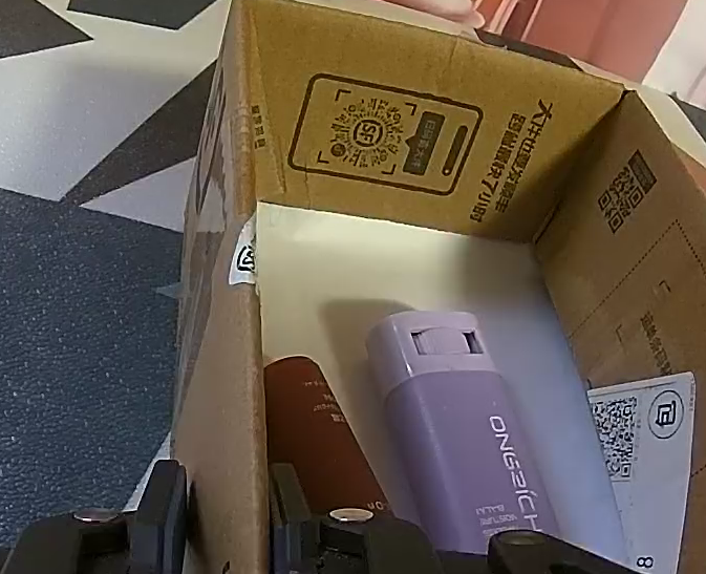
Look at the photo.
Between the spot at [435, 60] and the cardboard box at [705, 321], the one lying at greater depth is the spot at [435, 60].
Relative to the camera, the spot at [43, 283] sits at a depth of 9 inches.
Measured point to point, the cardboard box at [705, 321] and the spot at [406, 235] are 5 inches apart.
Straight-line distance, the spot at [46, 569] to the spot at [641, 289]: 8 inches.
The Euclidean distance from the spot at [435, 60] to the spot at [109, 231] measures 5 inches.
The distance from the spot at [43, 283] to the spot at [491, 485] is 6 inches.
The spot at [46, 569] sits 3 inches from the camera.
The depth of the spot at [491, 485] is 8 inches.
